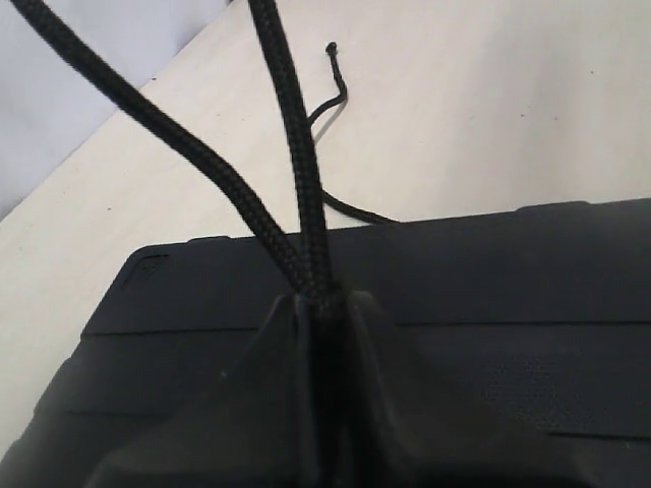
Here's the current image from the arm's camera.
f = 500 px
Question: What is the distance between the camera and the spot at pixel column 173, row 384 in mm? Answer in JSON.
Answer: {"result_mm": 191}

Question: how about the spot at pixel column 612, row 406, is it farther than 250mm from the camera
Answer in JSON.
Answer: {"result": false}

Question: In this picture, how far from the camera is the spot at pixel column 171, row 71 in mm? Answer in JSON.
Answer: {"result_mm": 638}

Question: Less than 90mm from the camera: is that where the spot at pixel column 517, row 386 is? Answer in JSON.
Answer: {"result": false}

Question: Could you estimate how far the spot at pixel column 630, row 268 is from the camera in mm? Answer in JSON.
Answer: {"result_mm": 166}

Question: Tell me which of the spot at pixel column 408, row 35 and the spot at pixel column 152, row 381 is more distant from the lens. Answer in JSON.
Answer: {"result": "spot at pixel column 408, row 35"}

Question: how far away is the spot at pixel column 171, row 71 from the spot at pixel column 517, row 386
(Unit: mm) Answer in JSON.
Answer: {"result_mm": 599}

